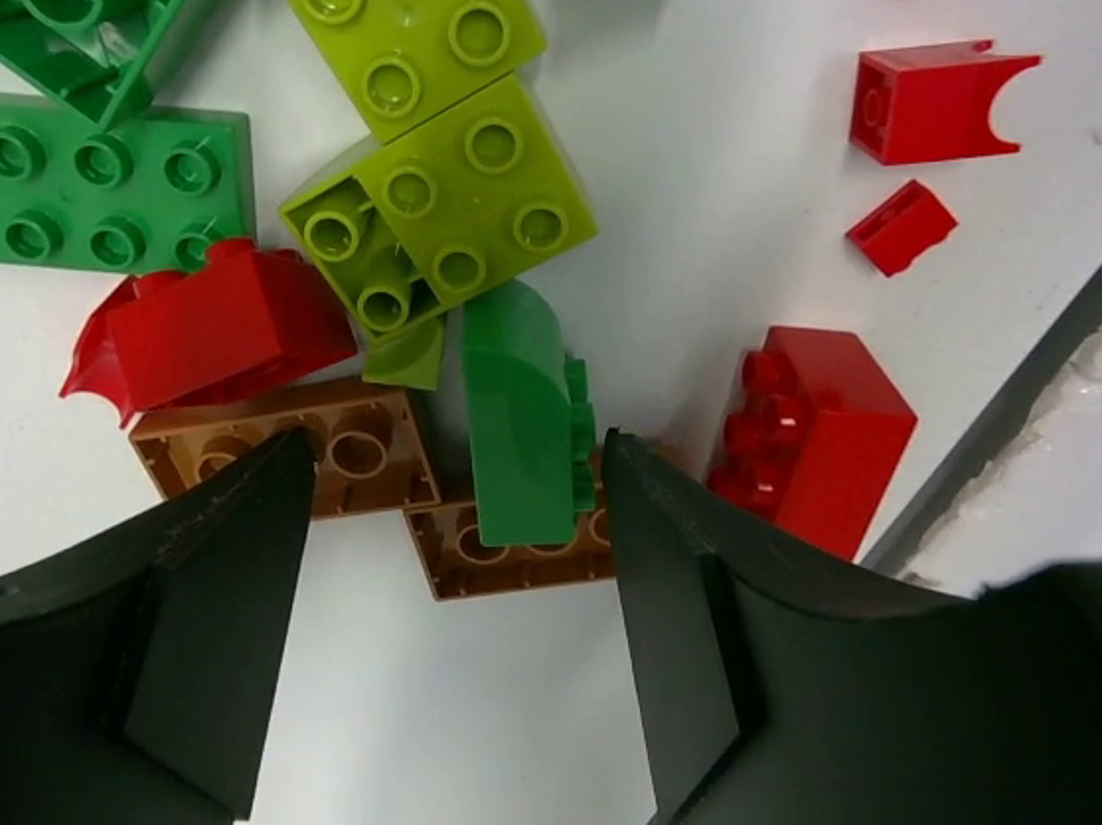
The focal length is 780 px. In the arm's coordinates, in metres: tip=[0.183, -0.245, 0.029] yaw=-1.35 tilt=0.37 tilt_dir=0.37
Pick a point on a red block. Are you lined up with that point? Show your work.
Red block: pixel (927, 95)
Going straight down, the gripper lands at: (465, 378)
Error right in the image ≈ 0.079 m
Error up in the image ≈ 0.063 m
Image right, in the arm's axes = (cos(yaw), sin(yaw)) = (cos(-1.35), sin(-1.35)) = (0.219, -0.976)
Image up, in the arm's axes = (-sin(yaw), cos(yaw)) = (0.976, 0.219)
Move = error right · image right + error up · image up = 0.079 · (0.219, -0.976) + 0.063 · (0.976, 0.219) = (0.079, -0.063) m
Target = tip + move = (0.183, -0.245) + (0.079, -0.063) = (0.262, -0.308) m
Length of the move = √(0.079² + (-0.063)²) = 0.101 m
Lined up (within 0.02 m)? 0.101 ≥ 0.02, so no
